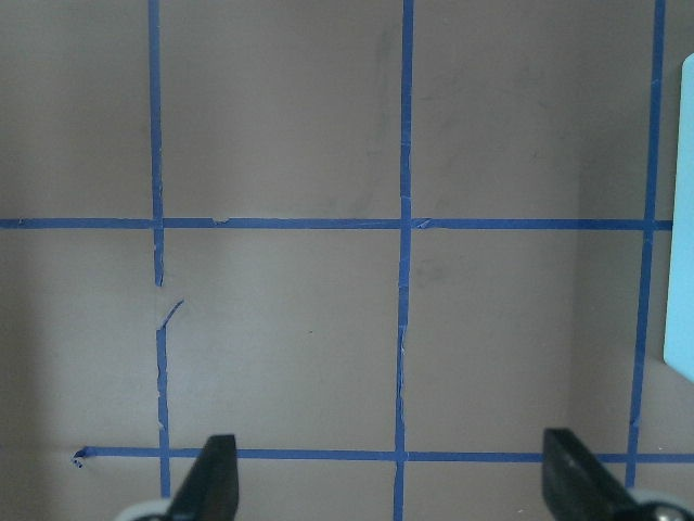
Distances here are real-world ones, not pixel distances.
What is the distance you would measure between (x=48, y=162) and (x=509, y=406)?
0.53 metres

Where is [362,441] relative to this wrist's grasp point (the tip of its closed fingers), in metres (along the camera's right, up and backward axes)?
(0.002, -0.130, -0.365)

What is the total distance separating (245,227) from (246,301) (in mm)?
75

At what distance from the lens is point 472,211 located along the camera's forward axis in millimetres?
497

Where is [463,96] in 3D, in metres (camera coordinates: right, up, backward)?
(0.110, 0.158, -0.486)

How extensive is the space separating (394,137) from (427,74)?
67 millimetres

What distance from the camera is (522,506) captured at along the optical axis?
0.53 meters

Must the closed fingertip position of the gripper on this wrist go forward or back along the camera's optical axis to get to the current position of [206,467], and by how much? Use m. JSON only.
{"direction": "back", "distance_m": 0.035}

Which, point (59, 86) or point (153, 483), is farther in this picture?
point (153, 483)

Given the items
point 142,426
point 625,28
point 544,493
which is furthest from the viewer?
point 142,426

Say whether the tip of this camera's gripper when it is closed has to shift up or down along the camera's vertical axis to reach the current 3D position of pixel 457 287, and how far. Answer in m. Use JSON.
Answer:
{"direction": "up", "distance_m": 0.031}

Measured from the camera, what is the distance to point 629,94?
481 millimetres

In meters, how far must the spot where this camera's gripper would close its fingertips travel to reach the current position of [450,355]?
0.37

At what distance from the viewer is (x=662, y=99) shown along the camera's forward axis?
1.578 feet

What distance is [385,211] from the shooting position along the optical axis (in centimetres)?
49.9

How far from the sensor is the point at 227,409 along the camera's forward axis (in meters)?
0.53

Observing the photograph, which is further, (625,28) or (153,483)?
(153,483)

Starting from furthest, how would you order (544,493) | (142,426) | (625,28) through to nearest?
1. (142,426)
2. (625,28)
3. (544,493)

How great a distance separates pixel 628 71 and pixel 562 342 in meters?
0.27

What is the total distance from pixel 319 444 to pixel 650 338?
35.3 centimetres

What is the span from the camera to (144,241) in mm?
508

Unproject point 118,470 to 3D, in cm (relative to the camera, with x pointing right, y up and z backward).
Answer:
(-24.5, -22.3, -53.5)

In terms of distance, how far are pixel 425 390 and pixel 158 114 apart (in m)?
0.38

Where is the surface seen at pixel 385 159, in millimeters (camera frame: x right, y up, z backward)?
(35, 99, -494)

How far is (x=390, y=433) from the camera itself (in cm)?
52.3

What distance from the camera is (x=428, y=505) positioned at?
1.742 feet

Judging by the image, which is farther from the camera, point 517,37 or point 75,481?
point 75,481
